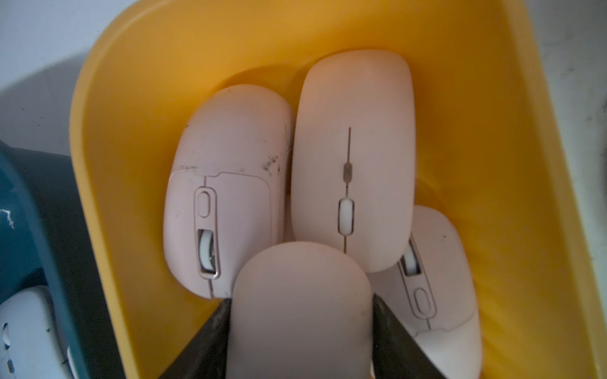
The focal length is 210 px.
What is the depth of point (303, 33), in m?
0.10
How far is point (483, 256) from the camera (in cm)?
9.8
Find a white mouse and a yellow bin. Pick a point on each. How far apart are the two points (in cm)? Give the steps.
White mouse: at (224, 206), depth ≈ 9.1 cm
Yellow bin: at (175, 49), depth ≈ 9.0 cm
Offset in the image plane ≈ 6.5 cm
Depth offset = 9.1 − 9.0 = 0.1 cm
Distance = √(offset in the image plane² + depth offset²) = √(6.5² + 0.1²) = 6.5 cm
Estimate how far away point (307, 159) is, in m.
0.10
